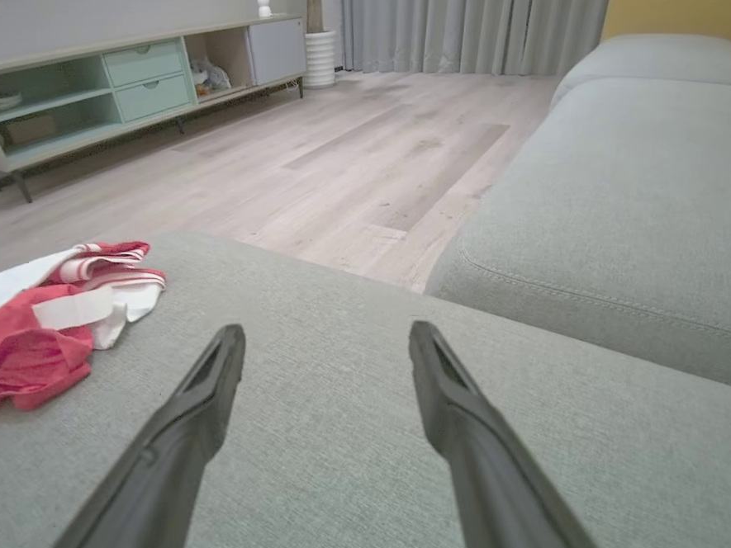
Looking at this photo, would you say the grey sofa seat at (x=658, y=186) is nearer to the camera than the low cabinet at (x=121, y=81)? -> Yes.
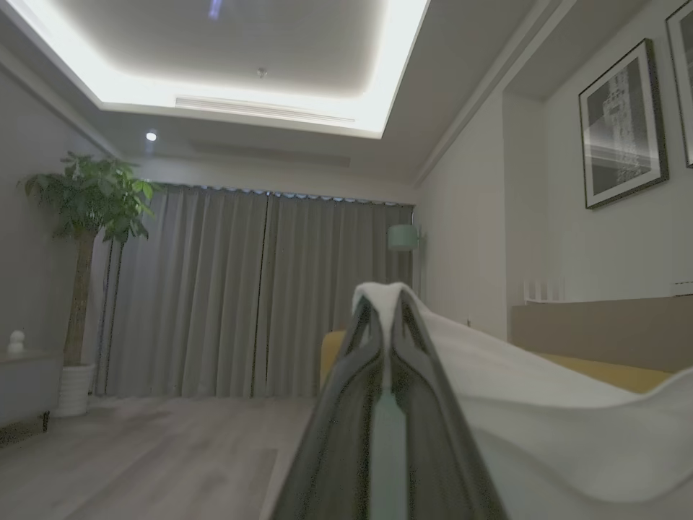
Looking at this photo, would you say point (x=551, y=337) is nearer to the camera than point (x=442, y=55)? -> Yes.
